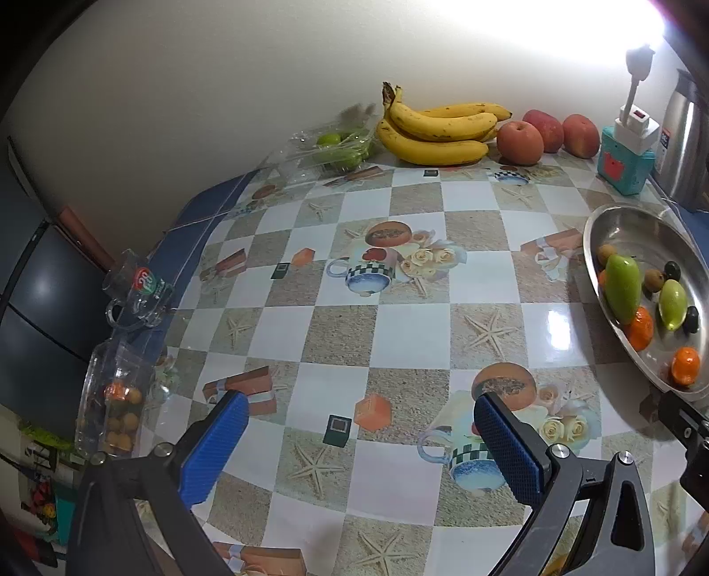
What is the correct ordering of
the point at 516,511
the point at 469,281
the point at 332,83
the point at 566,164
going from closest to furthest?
1. the point at 516,511
2. the point at 469,281
3. the point at 566,164
4. the point at 332,83

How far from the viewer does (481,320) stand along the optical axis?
8.55 inches

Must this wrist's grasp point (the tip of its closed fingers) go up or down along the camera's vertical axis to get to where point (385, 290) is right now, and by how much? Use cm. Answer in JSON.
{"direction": "up", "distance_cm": 5.5}

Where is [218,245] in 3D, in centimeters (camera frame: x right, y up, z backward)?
(-23.0, 10.8, -39.4)

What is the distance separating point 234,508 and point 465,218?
38.2 cm

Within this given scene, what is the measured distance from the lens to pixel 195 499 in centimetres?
5.5

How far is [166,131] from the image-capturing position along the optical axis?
0.45m

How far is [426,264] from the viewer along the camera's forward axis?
26.3 cm

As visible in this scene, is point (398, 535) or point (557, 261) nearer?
point (398, 535)

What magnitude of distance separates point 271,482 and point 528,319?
0.26m

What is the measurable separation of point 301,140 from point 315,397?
480mm

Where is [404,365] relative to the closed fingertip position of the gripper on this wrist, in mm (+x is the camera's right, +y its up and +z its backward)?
(38, -9, -87)

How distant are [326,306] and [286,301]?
0.173 ft

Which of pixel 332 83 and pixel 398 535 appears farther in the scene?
pixel 332 83

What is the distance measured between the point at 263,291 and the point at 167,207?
67.8cm

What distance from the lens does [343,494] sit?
17.4cm

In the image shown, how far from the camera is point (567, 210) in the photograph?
0.24m

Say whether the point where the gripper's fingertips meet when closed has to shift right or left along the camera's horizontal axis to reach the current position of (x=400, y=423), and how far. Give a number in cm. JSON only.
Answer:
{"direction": "right", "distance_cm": 3.2}

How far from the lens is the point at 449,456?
0.552 feet

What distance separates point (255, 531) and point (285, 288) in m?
0.26

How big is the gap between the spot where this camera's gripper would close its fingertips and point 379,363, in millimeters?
96

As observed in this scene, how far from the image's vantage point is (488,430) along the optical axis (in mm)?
92

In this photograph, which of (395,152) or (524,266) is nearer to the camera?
(524,266)

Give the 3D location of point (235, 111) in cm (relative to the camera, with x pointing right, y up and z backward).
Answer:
(-26.6, 43.2, -42.4)

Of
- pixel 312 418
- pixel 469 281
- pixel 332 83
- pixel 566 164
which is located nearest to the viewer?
pixel 312 418

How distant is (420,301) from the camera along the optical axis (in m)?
0.24

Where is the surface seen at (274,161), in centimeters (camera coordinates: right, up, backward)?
(-15.3, 27.5, -42.5)
